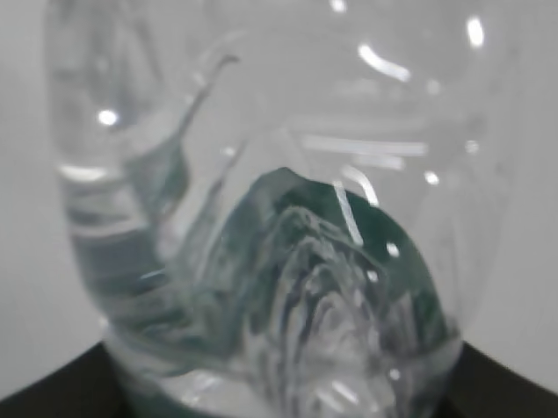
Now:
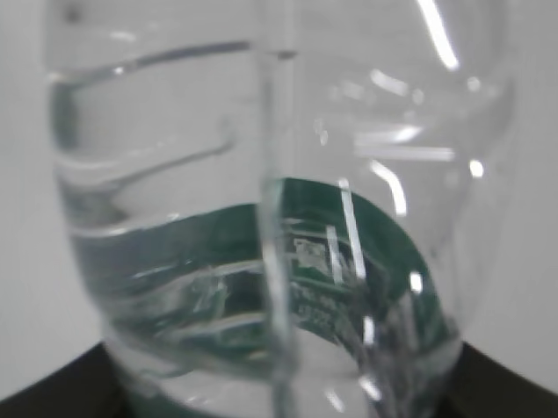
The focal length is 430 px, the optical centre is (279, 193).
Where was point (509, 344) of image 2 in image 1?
out of view
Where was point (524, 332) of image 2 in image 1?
out of view
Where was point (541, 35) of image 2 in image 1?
out of view
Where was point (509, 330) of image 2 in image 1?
out of view
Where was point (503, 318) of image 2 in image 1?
out of view
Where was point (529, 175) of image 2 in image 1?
out of view
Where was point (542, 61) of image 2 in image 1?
out of view
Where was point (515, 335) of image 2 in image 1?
out of view
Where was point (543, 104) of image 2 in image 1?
out of view
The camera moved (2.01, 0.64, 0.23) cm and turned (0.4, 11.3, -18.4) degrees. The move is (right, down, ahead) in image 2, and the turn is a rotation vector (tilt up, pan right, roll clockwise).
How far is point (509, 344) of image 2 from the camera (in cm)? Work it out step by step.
Same point in image 1: out of view, so can't triangulate
Depth: about 28.2 cm
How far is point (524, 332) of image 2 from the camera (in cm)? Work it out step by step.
Same point in image 1: out of view, so can't triangulate
Depth: about 28.3 cm
